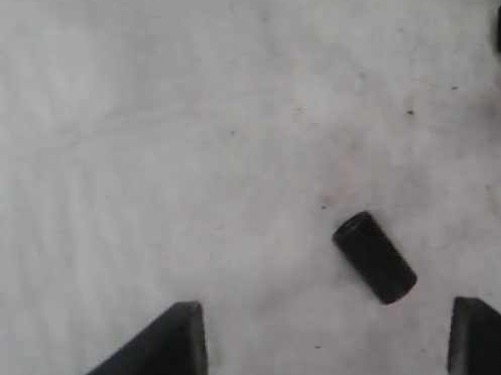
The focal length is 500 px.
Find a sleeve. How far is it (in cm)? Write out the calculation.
Position in the image: (375, 257)
Opposite edges: (347, 221), (403, 297)
Size in pixels = √((403 − 347)² + (297 − 221)²) = 94 px
Physical size ≈ 3.7 cm
Distance = focal length × physical size / size in pixels = 500 × 3.7 / 94 = 19.7 cm
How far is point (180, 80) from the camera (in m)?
0.181
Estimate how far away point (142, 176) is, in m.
0.175
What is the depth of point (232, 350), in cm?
17.9
